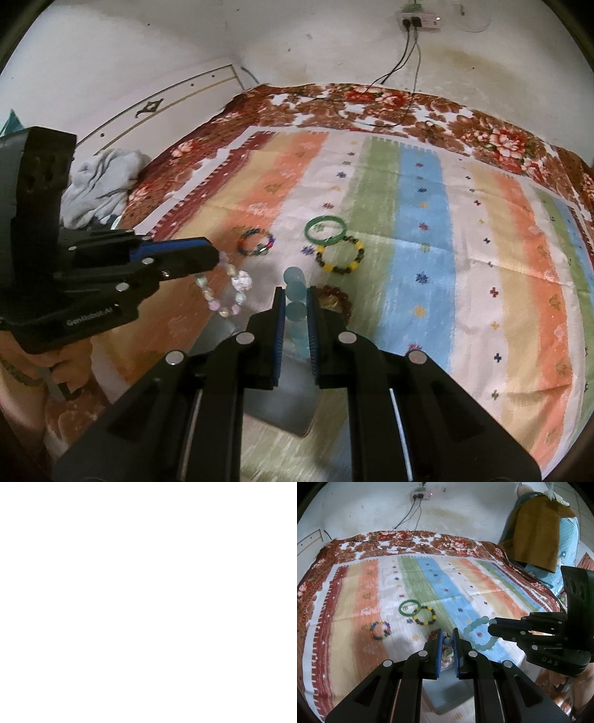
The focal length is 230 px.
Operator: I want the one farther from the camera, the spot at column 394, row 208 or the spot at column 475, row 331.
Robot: The spot at column 394, row 208 is further away.
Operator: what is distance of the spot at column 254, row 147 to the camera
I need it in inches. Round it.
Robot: 26 inches.
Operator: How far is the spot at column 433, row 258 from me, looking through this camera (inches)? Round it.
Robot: Close to 13 inches.
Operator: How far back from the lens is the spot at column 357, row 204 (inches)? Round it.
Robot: Approximately 17 inches.
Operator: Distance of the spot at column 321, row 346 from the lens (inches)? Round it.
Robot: Roughly 3 inches.
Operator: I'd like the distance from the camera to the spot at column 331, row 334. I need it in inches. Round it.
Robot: The spot at column 331, row 334 sits about 3 inches away.
